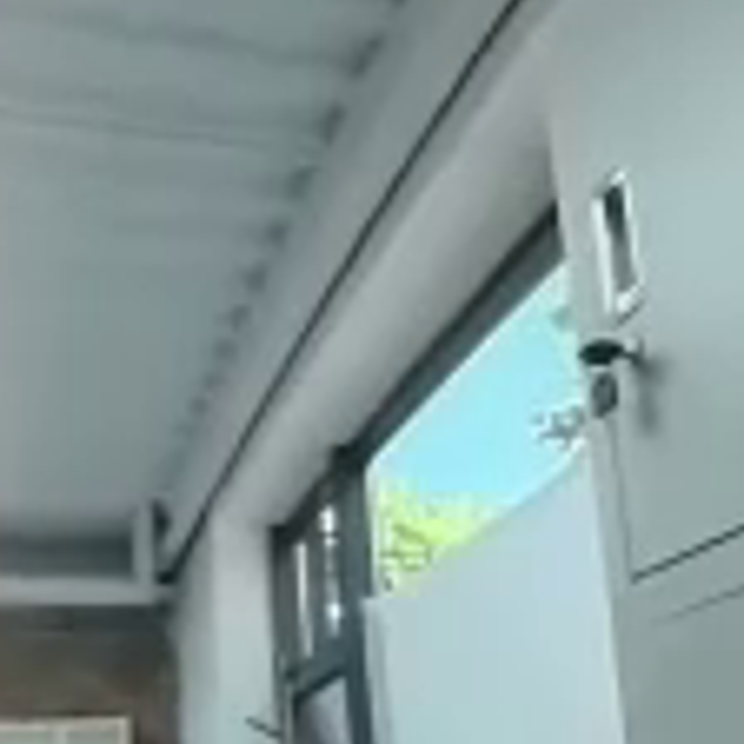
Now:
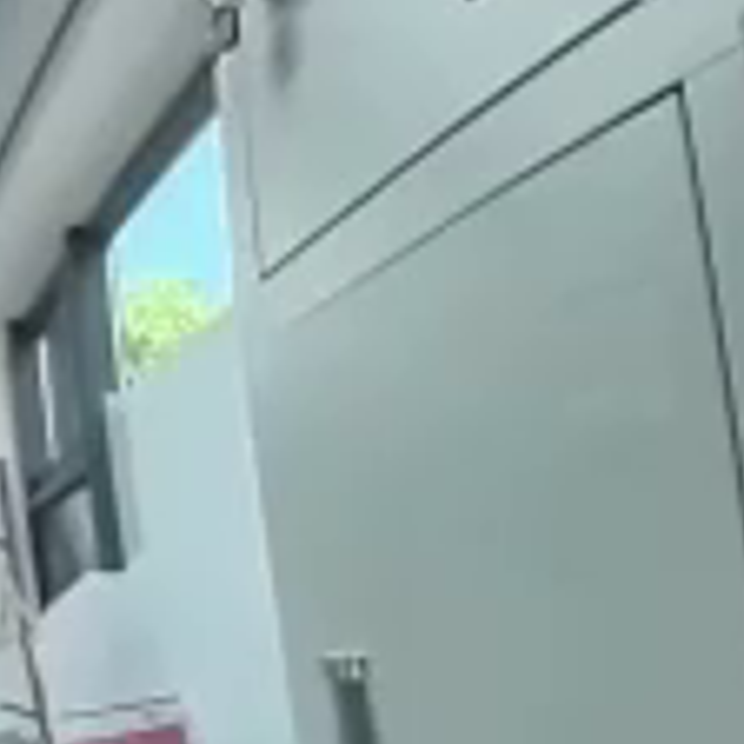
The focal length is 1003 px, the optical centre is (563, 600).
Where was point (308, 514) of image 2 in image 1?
out of view
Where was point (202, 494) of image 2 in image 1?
[479, 706]
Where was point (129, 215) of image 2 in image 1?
[389, 439]
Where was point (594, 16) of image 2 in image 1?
out of view
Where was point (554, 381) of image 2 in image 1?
out of view
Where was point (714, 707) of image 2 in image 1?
out of view
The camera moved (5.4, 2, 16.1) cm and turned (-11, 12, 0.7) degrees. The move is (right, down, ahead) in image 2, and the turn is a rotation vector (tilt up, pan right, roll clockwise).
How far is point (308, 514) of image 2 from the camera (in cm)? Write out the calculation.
Match in image 1: out of view, so can't triangulate
Estimated depth: about 44.8 cm
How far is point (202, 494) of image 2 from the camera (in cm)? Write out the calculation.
Match in image 1: (479, 706)
Lens distortion: too large to triangulate
Estimated depth: about 250.6 cm
